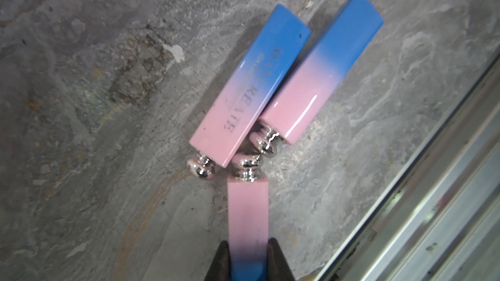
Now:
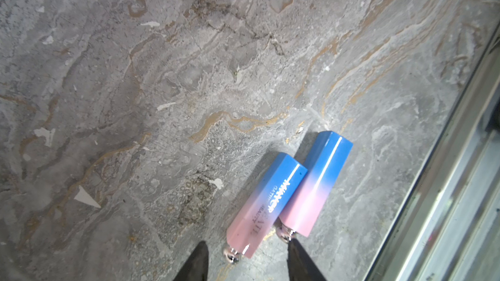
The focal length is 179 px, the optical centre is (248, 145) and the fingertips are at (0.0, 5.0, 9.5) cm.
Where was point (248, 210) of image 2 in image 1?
[220, 94]
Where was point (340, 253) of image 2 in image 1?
[330, 193]
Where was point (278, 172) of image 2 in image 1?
[267, 30]
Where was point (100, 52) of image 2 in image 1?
out of view
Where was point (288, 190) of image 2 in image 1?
[280, 63]
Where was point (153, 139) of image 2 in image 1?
out of view
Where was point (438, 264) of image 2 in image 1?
[444, 233]
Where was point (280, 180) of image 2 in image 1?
[270, 41]
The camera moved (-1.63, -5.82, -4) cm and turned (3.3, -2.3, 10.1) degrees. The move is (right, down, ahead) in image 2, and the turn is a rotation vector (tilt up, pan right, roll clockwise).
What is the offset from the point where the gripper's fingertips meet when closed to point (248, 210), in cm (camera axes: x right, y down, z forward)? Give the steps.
In image 1: (220, 94)
Lens distortion: small
With the camera's turn undone = (220, 94) rotated by (-3.3, 2.3, -10.1) degrees = (220, 110)
Shift in y = 110 - 210 = -100 px
Pixels from centre = 110 - 145 = -35 px
Depth = (focal length × move down - pixels from centre × move ahead) / shift = (179 × (-5.82) - (-35) × (-4)) / (-100) = (-1041.78 - 140) / (-100) = -1181.78 / (-100) = 11.8 cm
Right of the camera ≈ 0.0 cm
Down from the camera ≈ 4.0 cm
From the fingertips = (right, down, depth) - fingertips = (0.0, 4.0, 11.8) - (0.0, 5.0, 9.5) = (0.0, -1.0, 2.3) cm
Between the fingers? no
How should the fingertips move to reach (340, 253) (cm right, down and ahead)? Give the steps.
In image 1: (330, 193)
Lens distortion: small
With the camera's turn undone = (330, 193) rotated by (-3.3, 2.3, -10.1) degrees = (349, 189)
Shift in y = 189 - 253 = -64 px
Pixels from centre = 189 - 145 = 44 px
Depth = (focal length × move down - pixels from centre × move ahead) / shift = (179 × (-5.82) - 44 × (-4)) / (-64) = (-1041.78 - (-176)) / (-64) = -865.78 / (-64) = 13.5 cm
Right of the camera ≈ 7.0 cm
Down from the camera ≈ 7.7 cm
From the fingertips = (right, down, depth) - fingertips = (7.0, 7.7, 13.5) - (0.0, 5.0, 9.5) = (7.0, 2.7, 4.0) cm
Between the fingers? no
